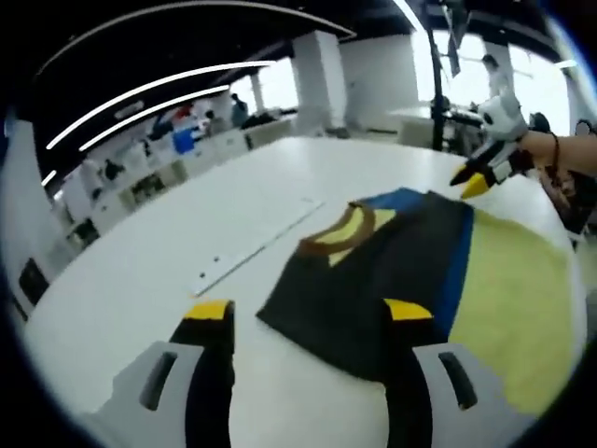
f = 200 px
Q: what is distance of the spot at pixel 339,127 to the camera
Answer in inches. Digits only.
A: 136.4
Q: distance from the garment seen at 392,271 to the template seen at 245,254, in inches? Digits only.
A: 7.8
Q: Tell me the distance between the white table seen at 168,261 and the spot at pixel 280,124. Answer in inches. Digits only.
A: 106.4
